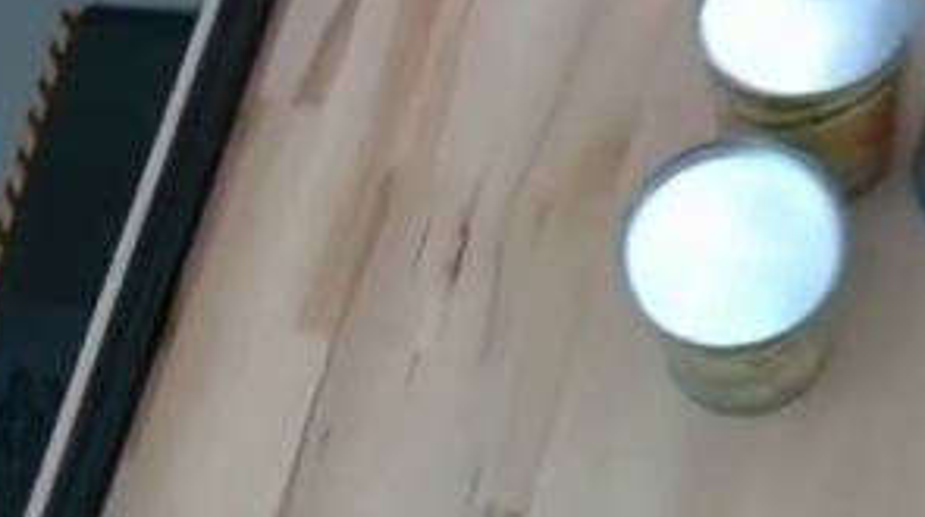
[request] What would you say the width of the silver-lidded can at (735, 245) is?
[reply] 6.4 cm, roughly.
